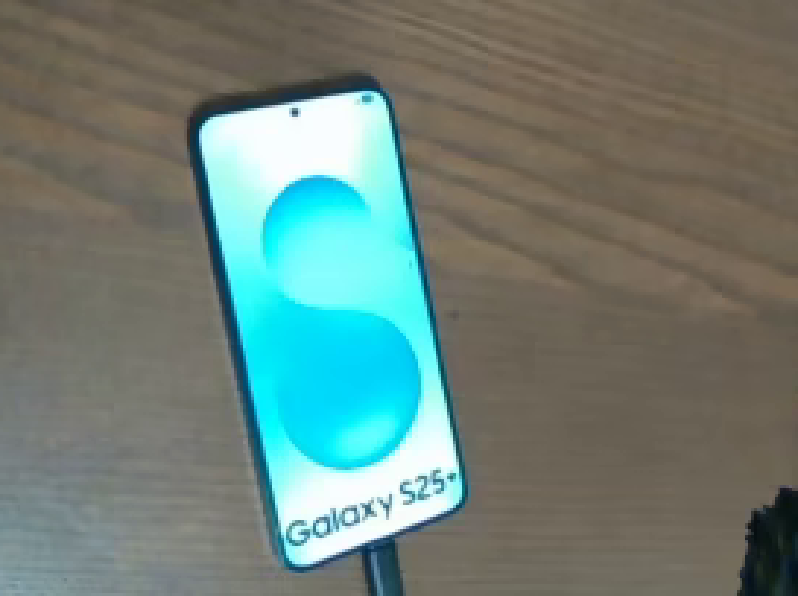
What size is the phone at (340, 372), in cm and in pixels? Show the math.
Physical size ≈ 15.9 cm
Opposite edges: (283, 89), (374, 542)
Apparent size = √((374 - 283)² + (542 - 89)²) = 462 px
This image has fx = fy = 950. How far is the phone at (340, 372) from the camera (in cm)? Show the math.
Depth = focal length · physical size / apparent size = 950 · 15.9 / 462 = 32.7 cm
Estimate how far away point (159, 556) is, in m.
0.305
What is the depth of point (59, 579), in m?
0.292
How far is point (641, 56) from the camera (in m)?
0.405
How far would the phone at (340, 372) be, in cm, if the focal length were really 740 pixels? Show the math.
Depth = focal length · physical size / apparent size = 740 · 15.9 / 462 = 25.5 cm
